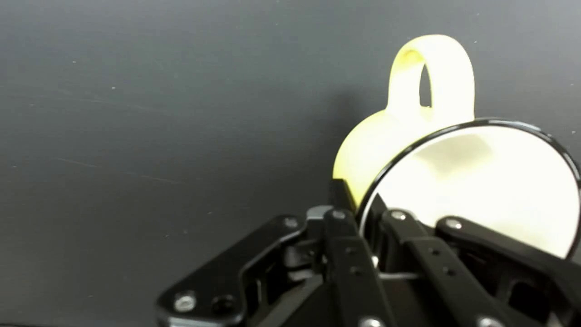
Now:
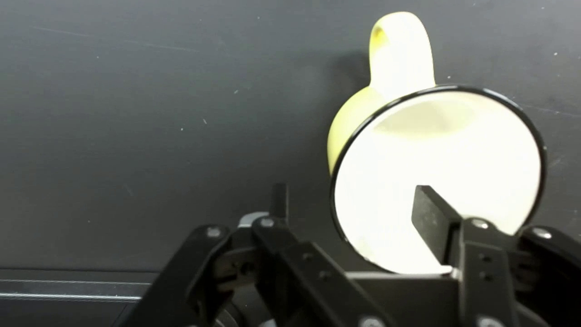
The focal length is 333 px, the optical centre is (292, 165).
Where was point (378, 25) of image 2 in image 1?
moved
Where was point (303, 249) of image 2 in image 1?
on the gripper
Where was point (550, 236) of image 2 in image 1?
on the gripper
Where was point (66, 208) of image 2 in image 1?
[73, 285]
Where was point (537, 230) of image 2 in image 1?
on the gripper
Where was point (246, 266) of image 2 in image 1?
on the gripper
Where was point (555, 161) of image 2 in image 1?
hidden
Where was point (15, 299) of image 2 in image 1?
out of view
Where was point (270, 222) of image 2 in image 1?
on the gripper
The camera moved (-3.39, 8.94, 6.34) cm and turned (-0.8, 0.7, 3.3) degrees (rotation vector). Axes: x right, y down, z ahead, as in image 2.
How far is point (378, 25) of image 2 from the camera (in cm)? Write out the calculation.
Match in image 1: it moved, so can't triangulate
Estimated depth: about 19.8 cm
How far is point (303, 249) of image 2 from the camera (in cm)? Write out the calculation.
Match in image 1: it moves with the camera, so can't triangulate
Estimated depth: about 9.9 cm
